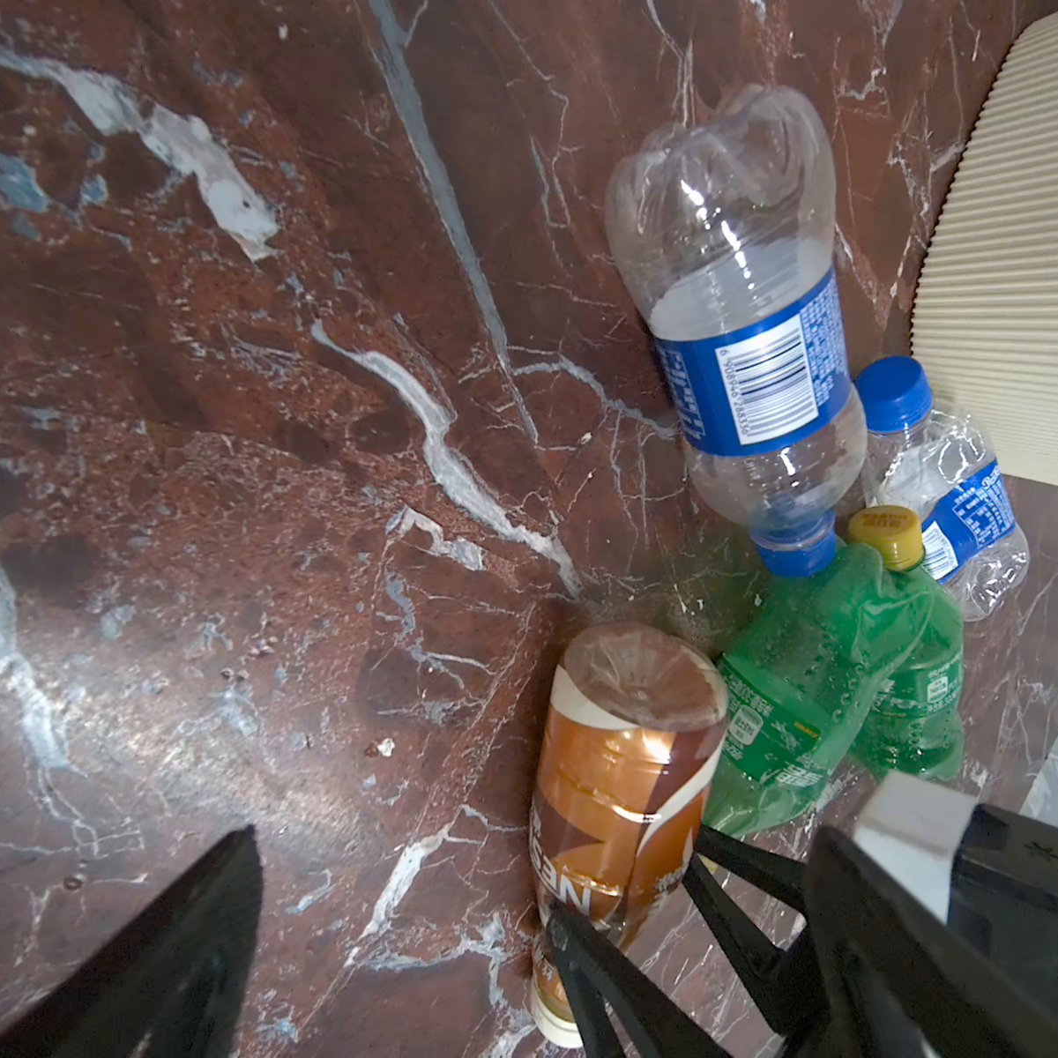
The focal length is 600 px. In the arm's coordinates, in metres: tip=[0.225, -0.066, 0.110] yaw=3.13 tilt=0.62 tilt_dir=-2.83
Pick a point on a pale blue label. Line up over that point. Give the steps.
Pale blue label: pixel (761, 383)
Where the gripper would land: (331, 626)
Error right in the picture ≈ 0.118 m
Error up in the picture ≈ 0.064 m
Picture right, in the arm's axes = (cos(yaw), sin(yaw)) = (cos(3.13), sin(3.13)) = (-1.000, 0.012)
Picture up, in the arm's axes = (-sin(yaw), cos(yaw)) = (-0.012, -1.000)
Move = error right * picture right + error up * picture up = 0.118 * (-1.000, 0.012) + 0.064 * (-0.012, -1.000) = (-0.119, -0.063) m
Goal = tip + move = (0.225, -0.066) + (-0.119, -0.063) = (0.106, -0.129) m
Distance to move = sqrt((-0.119)^2 + (-0.063)^2) = 0.135 m
Lined up before moving (within 0.02 m)? 0.135 >= 0.02, so no
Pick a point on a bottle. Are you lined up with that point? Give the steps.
Bottle: pixel (720, 204)
Where the gripper would land: (331, 626)
Error right in the picture ≈ 0.095 m
Error up in the picture ≈ 0.108 m
Picture right, in the arm's axes = (cos(yaw), sin(yaw)) = (cos(3.13), sin(3.13)) = (-1.000, 0.012)
Picture up, in the arm's axes = (-sin(yaw), cos(yaw)) = (-0.012, -1.000)
Move = error right * picture right + error up * picture up = 0.095 * (-1.000, 0.012) + 0.108 * (-0.012, -1.000) = (-0.096, -0.107) m
Goal = tip + move = (0.225, -0.066) + (-0.096, -0.107) = (0.129, -0.173) m
Distance to move = sqrt((-0.096)^2 + (-0.107)^2) = 0.144 m
Lined up (within 0.02 m)? 0.144 >= 0.02, so no
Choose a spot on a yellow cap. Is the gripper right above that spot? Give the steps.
Yellow cap: pixel (884, 526)
Where the gripper would land: (331, 626)
Error right in the picture ≈ 0.242 m
Error up in the picture ≈ -0.001 m
Picture right, in the arm's axes = (cos(yaw), sin(yaw)) = (cos(3.13), sin(3.13)) = (-1.000, 0.012)
Picture up, in the arm's axes = (-sin(yaw), cos(yaw)) = (-0.012, -1.000)
Move = error right * picture right + error up * picture up = 0.242 * (-1.000, 0.012) + (-0.001) * (-0.012, -1.000) = (-0.242, 0.004) m
Goal = tip + move = (0.225, -0.066) + (-0.242, 0.004) = (-0.017, -0.062) m
Distance to move = sqrt((-0.242)^2 + 0.004^2) = 0.242 m
Lined up (within 0.02 m)? 0.242 >= 0.02, so no
